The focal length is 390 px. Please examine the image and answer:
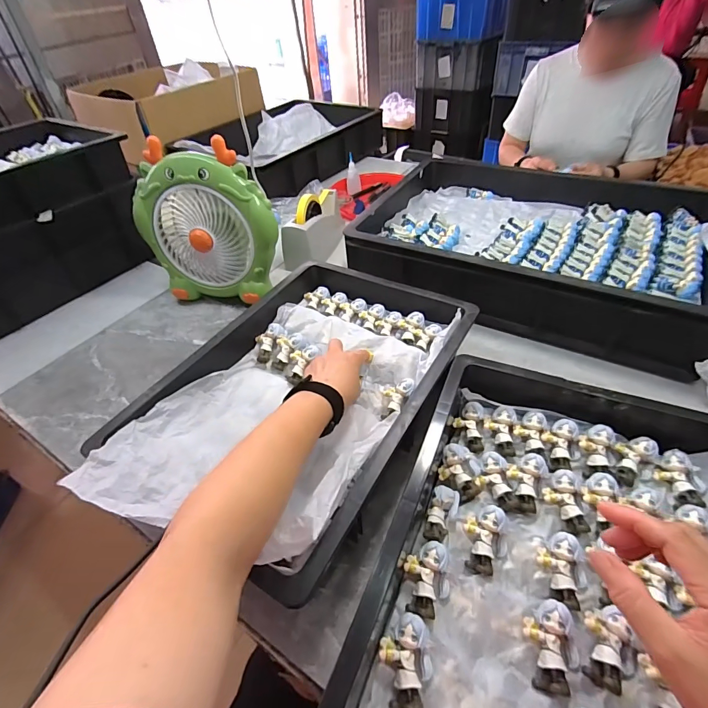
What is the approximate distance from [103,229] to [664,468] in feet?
3.301

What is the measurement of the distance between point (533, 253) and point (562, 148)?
2.200 feet

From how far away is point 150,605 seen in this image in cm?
21.1

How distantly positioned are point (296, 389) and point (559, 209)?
2.339ft

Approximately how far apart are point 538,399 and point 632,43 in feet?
3.163

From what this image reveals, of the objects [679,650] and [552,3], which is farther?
[552,3]

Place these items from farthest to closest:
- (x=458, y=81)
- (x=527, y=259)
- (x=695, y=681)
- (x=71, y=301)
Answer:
1. (x=458, y=81)
2. (x=71, y=301)
3. (x=527, y=259)
4. (x=695, y=681)

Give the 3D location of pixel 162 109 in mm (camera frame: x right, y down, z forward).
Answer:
(-554, -708, 1130)

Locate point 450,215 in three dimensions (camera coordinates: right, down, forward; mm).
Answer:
(207, -300, 840)

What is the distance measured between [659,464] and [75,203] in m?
1.004

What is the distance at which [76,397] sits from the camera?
63.5 cm

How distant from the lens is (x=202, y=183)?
624mm

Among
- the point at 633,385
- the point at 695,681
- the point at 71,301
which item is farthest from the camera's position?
the point at 71,301

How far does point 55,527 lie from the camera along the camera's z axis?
5.288 feet

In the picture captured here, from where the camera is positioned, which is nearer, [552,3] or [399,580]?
[399,580]

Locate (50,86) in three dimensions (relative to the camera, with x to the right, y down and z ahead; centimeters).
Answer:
(-82.6, -72.7, 106.0)

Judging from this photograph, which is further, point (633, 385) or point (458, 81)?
point (458, 81)

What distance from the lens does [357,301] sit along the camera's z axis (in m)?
0.648

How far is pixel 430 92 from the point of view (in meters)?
2.183

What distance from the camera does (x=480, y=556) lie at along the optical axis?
373mm

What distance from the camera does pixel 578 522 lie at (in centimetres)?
38.8

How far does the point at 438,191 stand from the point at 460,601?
83.4 cm

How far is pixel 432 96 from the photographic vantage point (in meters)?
2.187
